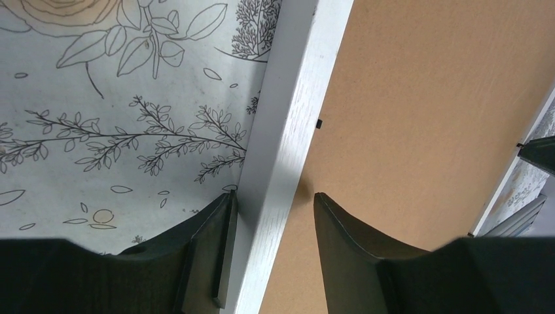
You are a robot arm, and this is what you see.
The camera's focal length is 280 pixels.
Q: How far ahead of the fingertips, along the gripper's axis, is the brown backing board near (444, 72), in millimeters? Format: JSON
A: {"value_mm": 80}
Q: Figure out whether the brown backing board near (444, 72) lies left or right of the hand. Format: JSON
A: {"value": "right"}
